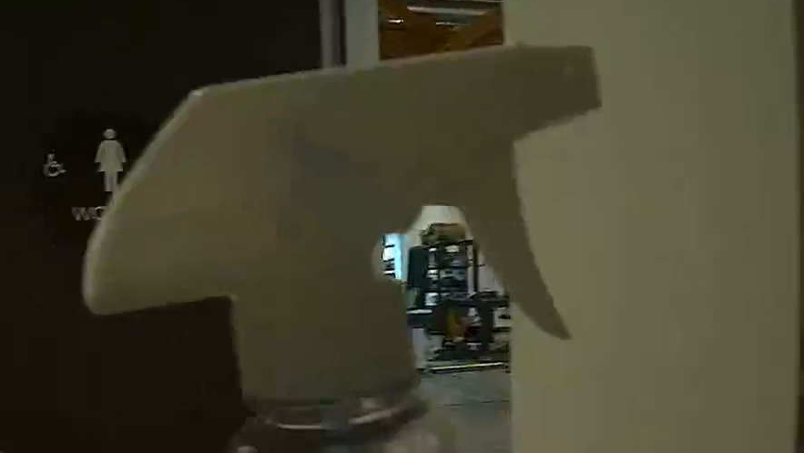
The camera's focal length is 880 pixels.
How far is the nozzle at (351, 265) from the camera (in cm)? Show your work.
True size ≈ 5.8 cm
Edge pixels: (326, 68), (368, 397)
Apparent size = √((368 - 326)² + (397 - 68)²) = 332 px
Distance = focal length × true size / apparent size = 880 × 5.8 / 332 = 15.4 cm
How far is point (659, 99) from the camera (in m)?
0.402
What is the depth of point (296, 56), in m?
1.868
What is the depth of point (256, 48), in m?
1.840
